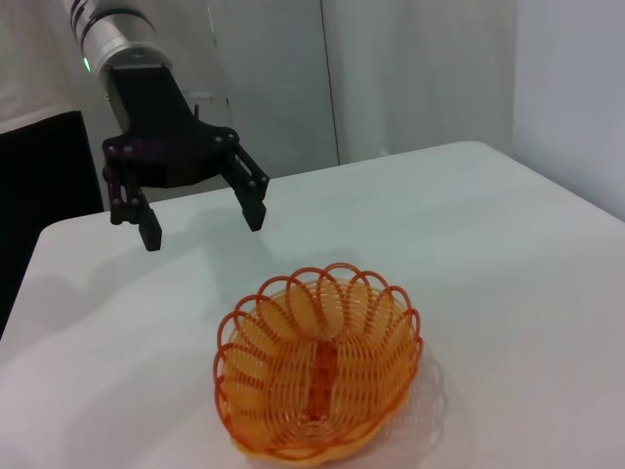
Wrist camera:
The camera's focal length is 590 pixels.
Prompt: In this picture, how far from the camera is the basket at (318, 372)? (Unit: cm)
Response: 45.4

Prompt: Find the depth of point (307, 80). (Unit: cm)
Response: 214.1

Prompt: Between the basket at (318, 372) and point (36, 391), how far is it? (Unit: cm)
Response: 22.5

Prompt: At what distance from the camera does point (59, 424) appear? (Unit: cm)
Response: 43.8

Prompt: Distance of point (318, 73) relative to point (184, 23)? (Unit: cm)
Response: 49.0

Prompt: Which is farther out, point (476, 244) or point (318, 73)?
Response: point (318, 73)

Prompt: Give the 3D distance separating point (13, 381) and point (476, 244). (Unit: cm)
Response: 45.0

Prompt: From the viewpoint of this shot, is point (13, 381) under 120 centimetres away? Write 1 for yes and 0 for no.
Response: 1

